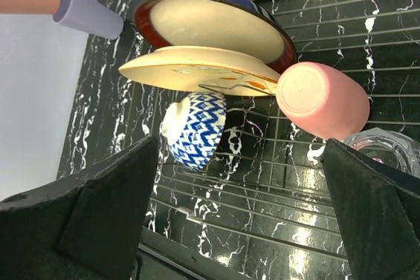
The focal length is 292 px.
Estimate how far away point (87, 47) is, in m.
0.770
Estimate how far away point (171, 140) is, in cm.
38.3
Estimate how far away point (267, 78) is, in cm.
28.4
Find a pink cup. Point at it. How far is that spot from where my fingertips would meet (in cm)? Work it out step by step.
Where the fingertips would meet: pixel (237, 144), depth ≈ 14.9 cm
Pink cup: pixel (323, 101), depth ≈ 24.9 cm
Forward = object depth - fingertip depth = 24.9 - 14.9 = 10.0 cm
Right of the fingertips ≈ 7.3 cm
Down from the fingertips ≈ -2.4 cm
Total distance = √(forward² + right² + down²) = √(10.0² + 7.3² + (-2.4)²) = 12.6 cm
